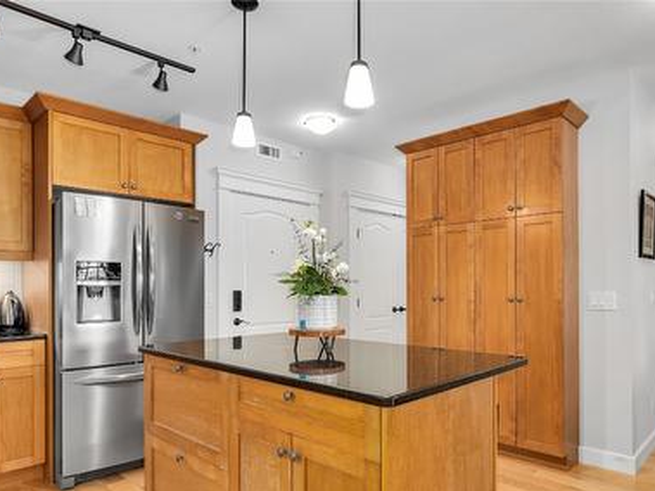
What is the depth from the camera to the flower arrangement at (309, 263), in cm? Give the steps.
Edge pixels: (310, 220), (310, 298)
Physical span across the view ≈ 32.3 cm
Span in the image = 298 - 220 = 78 px
Focal length ≈ 490 px
Depth = focal length × physical span / span in the image = 490 × 32.3 / 78 = 202.9 cm
